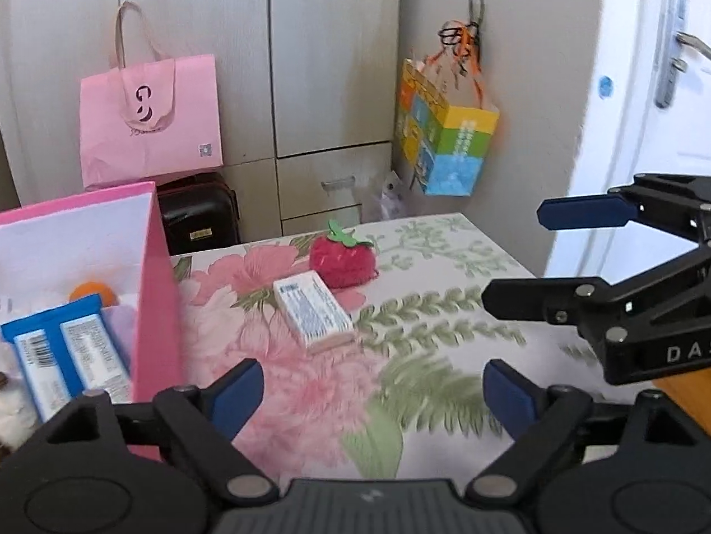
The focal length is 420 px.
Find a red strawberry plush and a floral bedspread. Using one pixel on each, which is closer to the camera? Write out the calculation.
Red strawberry plush: pixel (343, 259), depth ≈ 37.5 cm
Floral bedspread: pixel (393, 403), depth ≈ 28.4 cm
Compare the depths: 28.4 < 37.5
Answer: floral bedspread
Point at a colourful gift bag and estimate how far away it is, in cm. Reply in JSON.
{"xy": [446, 122], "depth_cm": 71.7}
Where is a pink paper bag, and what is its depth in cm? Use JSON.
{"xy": [147, 117], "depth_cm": 75.3}
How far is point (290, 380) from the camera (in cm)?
29.8
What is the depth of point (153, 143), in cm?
76.8
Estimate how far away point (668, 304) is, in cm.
11.2
